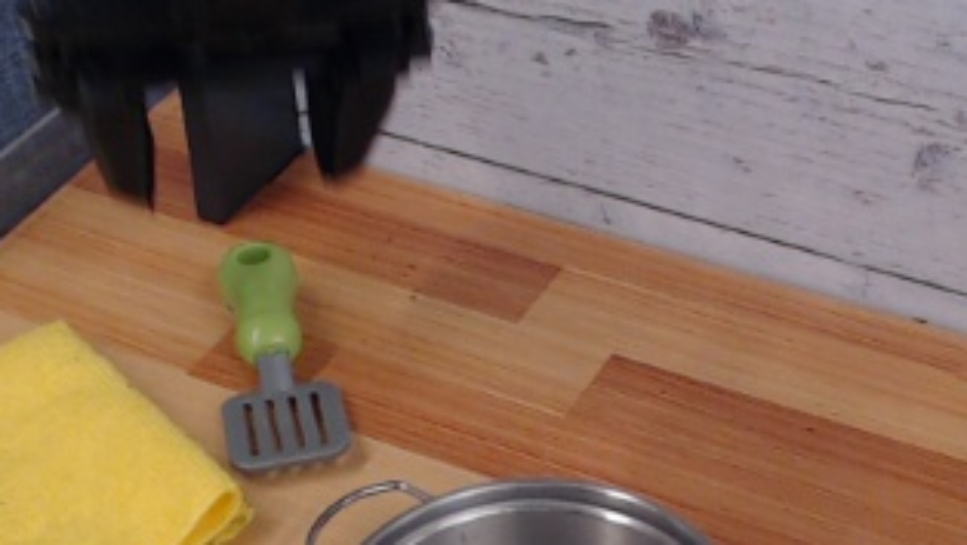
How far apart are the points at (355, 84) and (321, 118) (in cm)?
3.8
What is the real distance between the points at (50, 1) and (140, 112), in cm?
3.3
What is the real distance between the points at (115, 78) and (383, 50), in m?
0.066
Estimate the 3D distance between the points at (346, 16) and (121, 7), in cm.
5.3
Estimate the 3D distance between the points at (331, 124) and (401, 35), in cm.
3.3
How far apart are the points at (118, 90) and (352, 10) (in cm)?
6.0
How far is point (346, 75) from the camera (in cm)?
47.0
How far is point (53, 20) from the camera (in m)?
0.440
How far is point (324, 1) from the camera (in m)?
0.456
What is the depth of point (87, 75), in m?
0.452
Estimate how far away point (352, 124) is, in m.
0.486
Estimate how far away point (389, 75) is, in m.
0.471
